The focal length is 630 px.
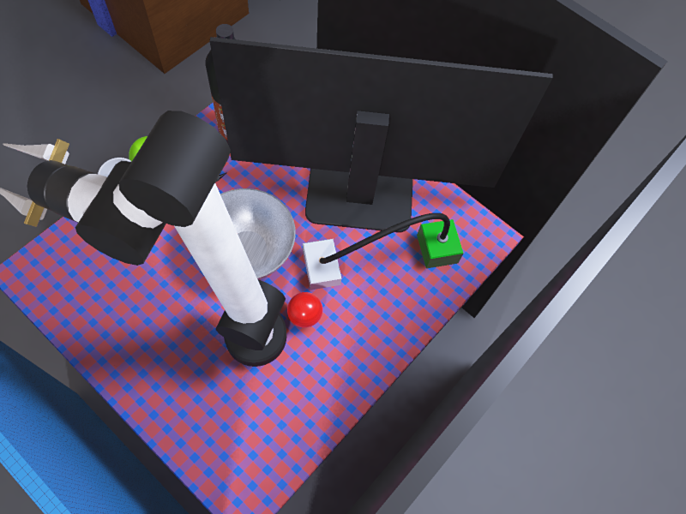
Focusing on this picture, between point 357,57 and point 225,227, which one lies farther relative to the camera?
point 357,57

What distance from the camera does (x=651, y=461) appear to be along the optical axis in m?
1.900

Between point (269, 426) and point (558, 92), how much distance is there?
2.639ft

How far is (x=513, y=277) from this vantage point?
2129 mm

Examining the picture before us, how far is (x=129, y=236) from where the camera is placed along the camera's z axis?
72.3 centimetres

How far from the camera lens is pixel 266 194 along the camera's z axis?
123.5 cm

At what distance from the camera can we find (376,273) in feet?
4.126

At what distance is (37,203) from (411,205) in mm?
735

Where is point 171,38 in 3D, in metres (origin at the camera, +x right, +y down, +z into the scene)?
(-0.627, -0.795, 2.299)

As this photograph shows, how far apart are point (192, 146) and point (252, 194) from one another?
1.895 feet

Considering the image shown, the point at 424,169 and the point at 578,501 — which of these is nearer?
the point at 424,169

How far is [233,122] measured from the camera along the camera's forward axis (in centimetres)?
113.8

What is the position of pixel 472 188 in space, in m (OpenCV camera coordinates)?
(0.323, -0.169, 1.567)

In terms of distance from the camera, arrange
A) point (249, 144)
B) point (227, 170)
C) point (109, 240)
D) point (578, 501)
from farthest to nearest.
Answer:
point (578, 501), point (227, 170), point (249, 144), point (109, 240)

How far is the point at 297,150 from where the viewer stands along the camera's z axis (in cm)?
120.2

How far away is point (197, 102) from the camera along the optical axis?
235.7 centimetres

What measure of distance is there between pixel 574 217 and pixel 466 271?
1142 millimetres
